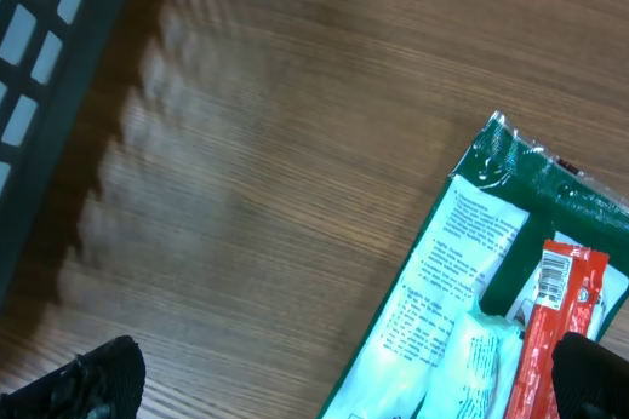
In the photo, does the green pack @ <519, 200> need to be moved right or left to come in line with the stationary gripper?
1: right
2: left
2
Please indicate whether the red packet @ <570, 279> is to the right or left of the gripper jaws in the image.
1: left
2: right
2
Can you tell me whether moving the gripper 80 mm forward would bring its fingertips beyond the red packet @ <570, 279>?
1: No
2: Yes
1
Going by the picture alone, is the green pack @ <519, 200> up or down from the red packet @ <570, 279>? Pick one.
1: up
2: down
1
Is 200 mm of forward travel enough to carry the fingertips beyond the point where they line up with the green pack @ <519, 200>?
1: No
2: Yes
2
